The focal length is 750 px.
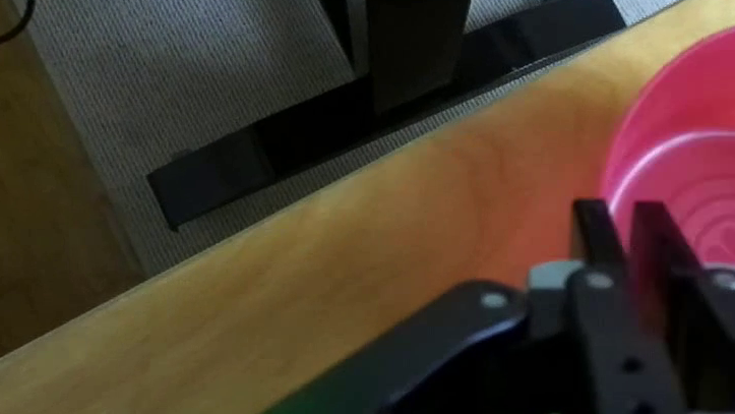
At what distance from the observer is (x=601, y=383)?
90mm

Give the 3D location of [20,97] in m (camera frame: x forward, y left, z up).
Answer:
(1.064, 0.452, 0.147)

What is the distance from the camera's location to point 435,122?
102.1cm

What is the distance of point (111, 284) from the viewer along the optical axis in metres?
1.019

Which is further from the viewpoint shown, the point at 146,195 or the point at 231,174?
the point at 146,195

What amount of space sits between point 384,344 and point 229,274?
4.83 inches

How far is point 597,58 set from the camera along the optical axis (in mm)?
233

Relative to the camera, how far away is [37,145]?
1052 millimetres

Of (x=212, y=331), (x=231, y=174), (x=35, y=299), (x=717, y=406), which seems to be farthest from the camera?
(x=35, y=299)

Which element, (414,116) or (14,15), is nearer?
(414,116)

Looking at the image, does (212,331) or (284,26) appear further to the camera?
(284,26)

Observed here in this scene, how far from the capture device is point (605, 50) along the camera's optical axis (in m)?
0.233

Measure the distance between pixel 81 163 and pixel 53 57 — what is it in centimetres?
15.3

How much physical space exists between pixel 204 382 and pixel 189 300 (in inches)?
0.92

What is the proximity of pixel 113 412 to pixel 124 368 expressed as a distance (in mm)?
12

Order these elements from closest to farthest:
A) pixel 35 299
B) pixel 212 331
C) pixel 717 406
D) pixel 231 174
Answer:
pixel 717 406, pixel 212 331, pixel 231 174, pixel 35 299

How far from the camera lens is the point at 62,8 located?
1.079 meters

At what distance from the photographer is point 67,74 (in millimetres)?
1064

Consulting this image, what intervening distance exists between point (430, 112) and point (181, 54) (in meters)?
0.365

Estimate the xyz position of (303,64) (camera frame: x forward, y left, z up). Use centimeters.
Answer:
(104.1, 8.5, 19.6)

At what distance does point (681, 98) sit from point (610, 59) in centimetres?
4.8

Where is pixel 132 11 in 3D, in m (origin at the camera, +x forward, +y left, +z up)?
(1.071, 0.316, 0.268)

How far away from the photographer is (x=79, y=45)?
1.070m
